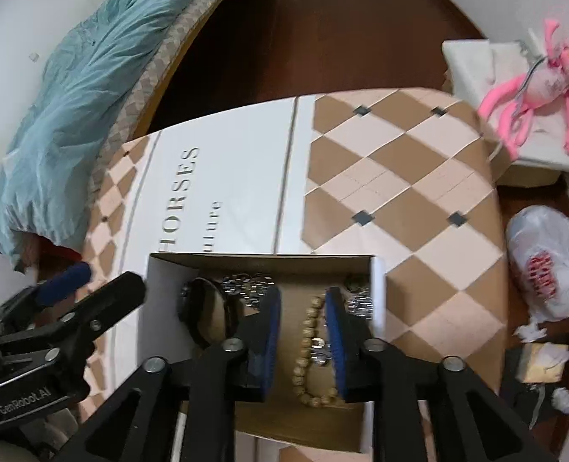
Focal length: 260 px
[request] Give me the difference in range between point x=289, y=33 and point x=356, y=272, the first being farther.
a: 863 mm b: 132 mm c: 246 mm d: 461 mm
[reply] a
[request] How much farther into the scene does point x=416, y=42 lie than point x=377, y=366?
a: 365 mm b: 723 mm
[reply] b
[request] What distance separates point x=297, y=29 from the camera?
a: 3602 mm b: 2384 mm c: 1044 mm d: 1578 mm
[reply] c
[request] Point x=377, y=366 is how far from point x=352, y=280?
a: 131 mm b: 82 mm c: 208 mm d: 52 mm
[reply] a
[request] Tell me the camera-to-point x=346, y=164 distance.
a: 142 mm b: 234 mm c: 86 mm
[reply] b
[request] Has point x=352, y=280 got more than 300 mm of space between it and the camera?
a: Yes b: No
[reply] b
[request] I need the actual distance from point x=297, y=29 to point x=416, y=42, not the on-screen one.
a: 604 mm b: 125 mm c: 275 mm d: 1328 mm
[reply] a
